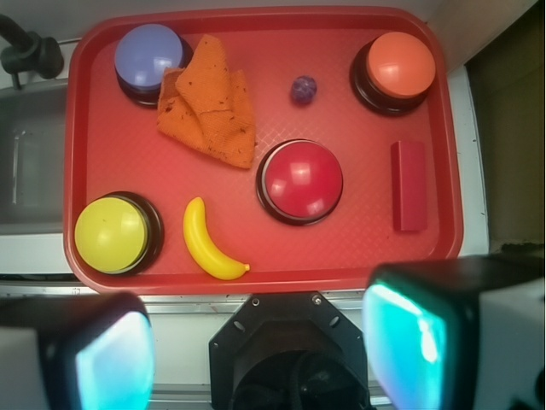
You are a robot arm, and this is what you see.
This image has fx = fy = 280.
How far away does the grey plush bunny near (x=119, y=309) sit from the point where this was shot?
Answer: I'd need a view that shows the grey plush bunny, and this one doesn't.
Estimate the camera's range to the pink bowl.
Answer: I can't spot any pink bowl.
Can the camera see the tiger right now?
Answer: no
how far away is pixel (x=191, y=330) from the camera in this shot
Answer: 0.282 m
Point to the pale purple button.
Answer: (x=149, y=54)
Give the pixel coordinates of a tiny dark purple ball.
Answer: (x=303, y=90)
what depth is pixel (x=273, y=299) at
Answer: 0.266 m
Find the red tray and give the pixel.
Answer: (x=341, y=257)
